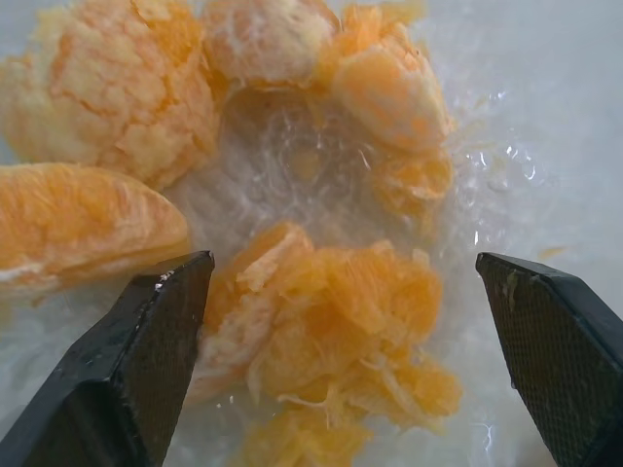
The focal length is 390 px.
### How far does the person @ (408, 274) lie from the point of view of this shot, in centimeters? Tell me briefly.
This image doesn't seem to have a person in it.

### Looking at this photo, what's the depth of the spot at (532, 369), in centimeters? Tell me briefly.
Looks like 7.8 centimetres.

